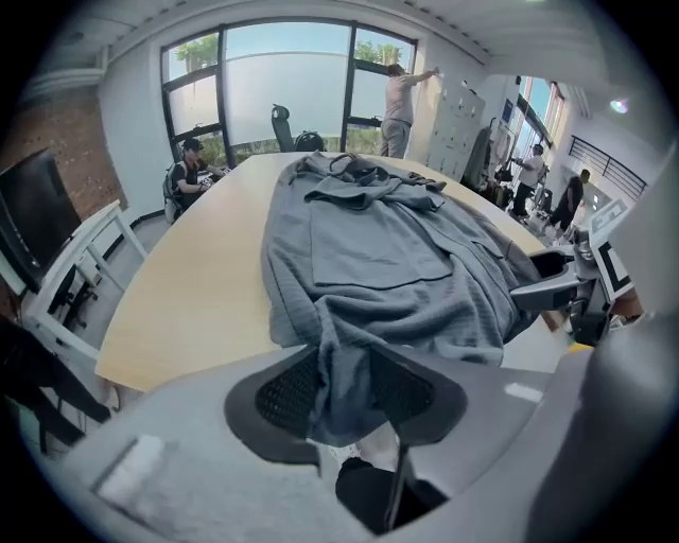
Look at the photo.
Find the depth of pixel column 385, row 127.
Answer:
140.1 centimeters
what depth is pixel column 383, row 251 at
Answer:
15.4 centimeters
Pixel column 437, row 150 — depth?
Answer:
159.7 centimeters
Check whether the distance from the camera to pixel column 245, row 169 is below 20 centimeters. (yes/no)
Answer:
No
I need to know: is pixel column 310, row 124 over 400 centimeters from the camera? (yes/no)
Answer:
No
